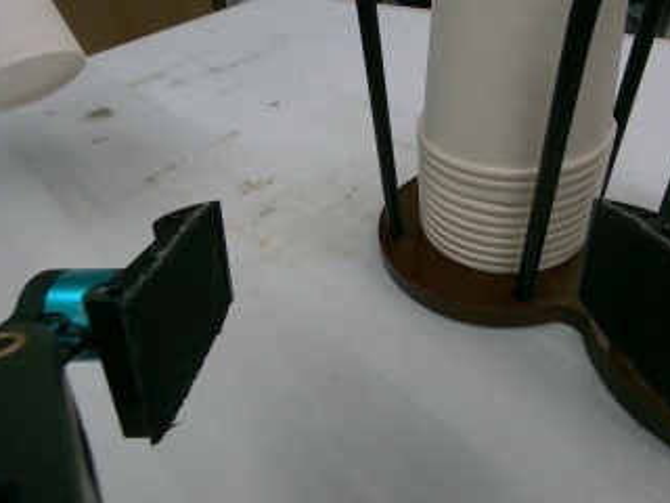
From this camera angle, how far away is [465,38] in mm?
137

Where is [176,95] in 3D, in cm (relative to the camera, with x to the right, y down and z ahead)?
(-13.9, -13.8, 41.2)

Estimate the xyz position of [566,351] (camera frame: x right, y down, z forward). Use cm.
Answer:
(8.6, 3.7, 16.2)

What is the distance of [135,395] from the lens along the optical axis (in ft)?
0.24

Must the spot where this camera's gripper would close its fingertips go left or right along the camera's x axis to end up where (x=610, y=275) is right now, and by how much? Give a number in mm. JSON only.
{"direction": "right", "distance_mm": 41}

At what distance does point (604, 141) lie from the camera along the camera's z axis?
6.01 inches

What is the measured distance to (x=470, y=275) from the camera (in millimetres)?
183

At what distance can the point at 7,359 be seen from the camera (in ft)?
0.20

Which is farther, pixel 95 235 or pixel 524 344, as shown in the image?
pixel 95 235

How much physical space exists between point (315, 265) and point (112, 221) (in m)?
0.14

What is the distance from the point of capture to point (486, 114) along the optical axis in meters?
0.14

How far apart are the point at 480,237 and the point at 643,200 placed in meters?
0.11

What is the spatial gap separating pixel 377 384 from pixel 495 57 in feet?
0.38

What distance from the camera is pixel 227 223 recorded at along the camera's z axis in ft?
0.84

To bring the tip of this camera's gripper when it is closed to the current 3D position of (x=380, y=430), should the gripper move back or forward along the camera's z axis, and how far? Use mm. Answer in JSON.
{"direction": "forward", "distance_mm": 41}

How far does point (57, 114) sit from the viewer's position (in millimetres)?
420

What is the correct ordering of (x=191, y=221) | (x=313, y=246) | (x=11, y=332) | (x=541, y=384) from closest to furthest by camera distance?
1. (x=11, y=332)
2. (x=191, y=221)
3. (x=541, y=384)
4. (x=313, y=246)

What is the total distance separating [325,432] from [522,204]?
105mm

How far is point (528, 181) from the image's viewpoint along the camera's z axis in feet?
0.50

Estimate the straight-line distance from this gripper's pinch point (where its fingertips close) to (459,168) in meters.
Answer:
0.07

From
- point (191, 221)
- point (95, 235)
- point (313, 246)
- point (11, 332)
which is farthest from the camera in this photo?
point (95, 235)

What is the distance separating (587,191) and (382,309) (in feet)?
0.30

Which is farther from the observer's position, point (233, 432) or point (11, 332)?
point (233, 432)

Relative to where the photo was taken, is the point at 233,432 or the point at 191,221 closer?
the point at 191,221

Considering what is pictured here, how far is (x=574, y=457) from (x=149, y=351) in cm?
12.9

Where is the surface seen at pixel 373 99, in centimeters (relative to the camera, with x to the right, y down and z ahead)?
(1.5, -5.6, 16.6)

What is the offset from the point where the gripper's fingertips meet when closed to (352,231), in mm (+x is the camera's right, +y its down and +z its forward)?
(-8, -17, 121)
